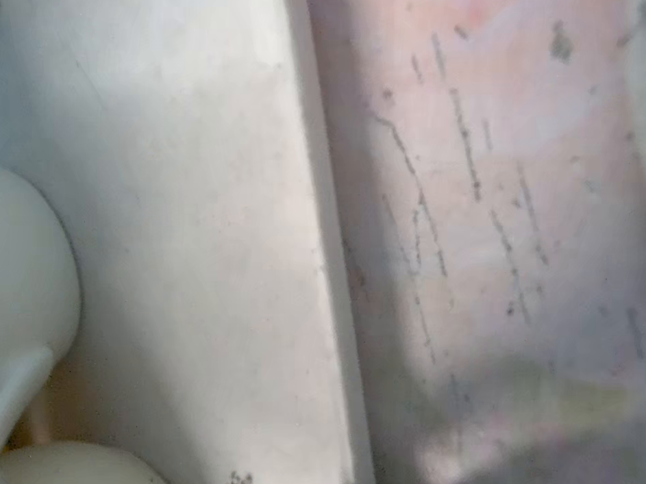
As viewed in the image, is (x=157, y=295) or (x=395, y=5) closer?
(x=395, y=5)

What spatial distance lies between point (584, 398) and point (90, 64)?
4.74 inches

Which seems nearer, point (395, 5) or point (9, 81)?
point (395, 5)

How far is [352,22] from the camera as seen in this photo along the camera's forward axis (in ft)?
0.27

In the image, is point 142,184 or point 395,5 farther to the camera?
point 142,184

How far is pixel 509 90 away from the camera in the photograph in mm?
72

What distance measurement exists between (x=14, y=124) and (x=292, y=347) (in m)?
0.09

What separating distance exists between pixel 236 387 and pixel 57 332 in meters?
0.05

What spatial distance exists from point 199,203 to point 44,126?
0.168 ft

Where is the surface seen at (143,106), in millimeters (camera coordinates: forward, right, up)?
(108, -38, 27)

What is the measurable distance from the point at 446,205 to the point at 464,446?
43mm

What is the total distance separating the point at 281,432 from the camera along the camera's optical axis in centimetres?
10.5

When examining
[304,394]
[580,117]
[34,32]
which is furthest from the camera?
[34,32]

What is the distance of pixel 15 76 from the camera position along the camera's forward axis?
0.13 m

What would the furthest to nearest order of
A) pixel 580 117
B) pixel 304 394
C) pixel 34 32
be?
pixel 34 32, pixel 304 394, pixel 580 117

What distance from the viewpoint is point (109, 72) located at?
4.37 inches

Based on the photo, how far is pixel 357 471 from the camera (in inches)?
3.56

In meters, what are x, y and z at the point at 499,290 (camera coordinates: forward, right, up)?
(0.077, 0.031, -0.008)

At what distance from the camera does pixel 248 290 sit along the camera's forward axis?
0.335 ft

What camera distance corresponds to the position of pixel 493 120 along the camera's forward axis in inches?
2.90

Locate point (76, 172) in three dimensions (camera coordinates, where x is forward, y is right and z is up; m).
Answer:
(0.123, -0.060, 0.015)

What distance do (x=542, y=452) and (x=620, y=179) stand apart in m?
0.04

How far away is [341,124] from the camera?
8.6 cm
